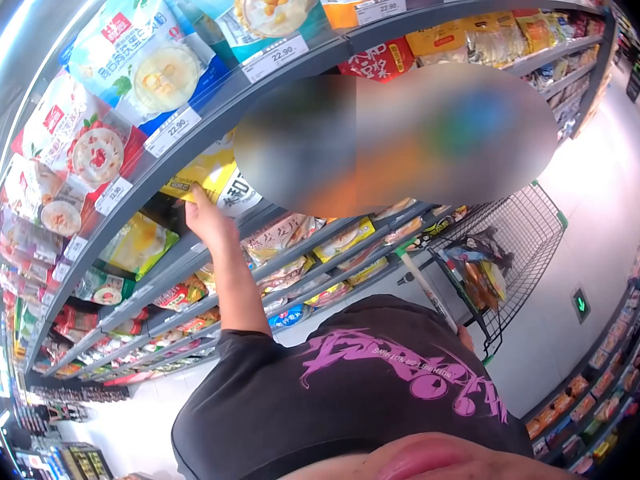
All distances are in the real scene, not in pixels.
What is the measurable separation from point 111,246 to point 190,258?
0.274 metres

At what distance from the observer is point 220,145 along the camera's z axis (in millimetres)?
411

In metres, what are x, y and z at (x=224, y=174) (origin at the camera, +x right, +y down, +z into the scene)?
(-0.181, -0.123, 0.436)

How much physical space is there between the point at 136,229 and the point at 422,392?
0.726 m

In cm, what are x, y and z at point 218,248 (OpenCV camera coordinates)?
(-18.6, 1.7, 42.7)

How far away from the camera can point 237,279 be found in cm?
43.6

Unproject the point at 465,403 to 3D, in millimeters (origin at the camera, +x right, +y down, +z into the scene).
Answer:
(183, 205, 216)

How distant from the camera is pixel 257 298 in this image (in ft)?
1.556

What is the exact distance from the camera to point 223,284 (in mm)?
433

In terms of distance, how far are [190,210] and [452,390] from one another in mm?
527

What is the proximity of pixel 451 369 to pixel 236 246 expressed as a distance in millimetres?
425

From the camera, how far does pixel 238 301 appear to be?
43.8cm

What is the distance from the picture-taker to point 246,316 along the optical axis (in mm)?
445

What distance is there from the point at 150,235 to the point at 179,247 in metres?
0.097

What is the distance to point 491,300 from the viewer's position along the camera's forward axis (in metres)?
0.846

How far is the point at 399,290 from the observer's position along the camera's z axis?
5.274 ft

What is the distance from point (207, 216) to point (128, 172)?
187 millimetres

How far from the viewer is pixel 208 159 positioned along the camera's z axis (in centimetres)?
41.5
